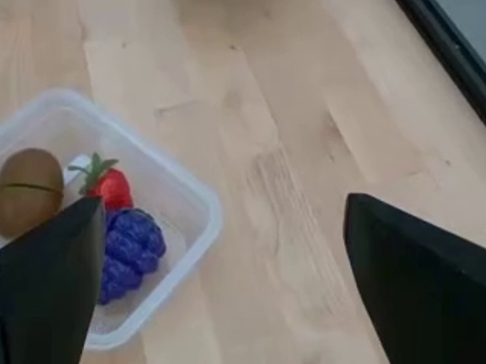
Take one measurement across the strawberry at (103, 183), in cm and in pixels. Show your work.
Real span ≈ 3.1 cm
Opposite edges: (84, 194), (123, 174)
Span in pixels = sqrt((123 - 84)^2 + (194 - 174)^2) = 44 px
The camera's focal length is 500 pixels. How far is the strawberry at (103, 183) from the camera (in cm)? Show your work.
Depth = focal length * real span / span in pixels = 500 * 3.1 / 44 = 35.2 cm
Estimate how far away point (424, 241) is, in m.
0.079
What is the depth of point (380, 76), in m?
0.426
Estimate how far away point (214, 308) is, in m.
0.329
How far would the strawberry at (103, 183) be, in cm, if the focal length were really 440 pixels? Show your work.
Depth = focal length * real span / span in pixels = 440 * 3.1 / 44 = 31.0 cm
